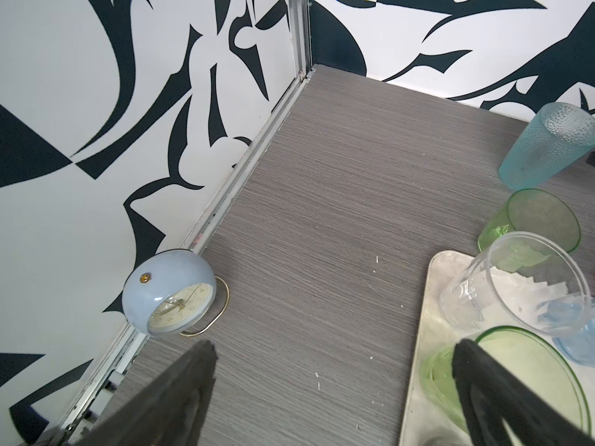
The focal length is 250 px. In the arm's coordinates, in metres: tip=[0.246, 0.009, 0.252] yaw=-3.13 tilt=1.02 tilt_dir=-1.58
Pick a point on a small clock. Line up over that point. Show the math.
Small clock: pixel (170, 287)
Going straight down, the gripper lands at: (323, 369)
Error right in the picture ≈ -0.156 m
Error up in the picture ≈ 0.067 m
Picture right, in the arm's axes = (cos(yaw), sin(yaw)) = (cos(-3.13), sin(-3.13)) = (-1.000, -0.012)
Picture up, in the arm's axes = (-sin(yaw), cos(yaw)) = (0.012, -1.000)
Move = error right * picture right + error up * picture up = -0.156 * (-1.000, -0.012) + 0.067 * (0.012, -1.000) = (0.157, -0.065) m
New position = tip + move = (0.246, 0.009) + (0.157, -0.065) = (0.403, -0.056) m
Length of the move = sqrt(0.157^2 + (-0.065)^2) = 0.170 m
Lined up already (within 0.02 m)? 0.170 >= 0.02, so no
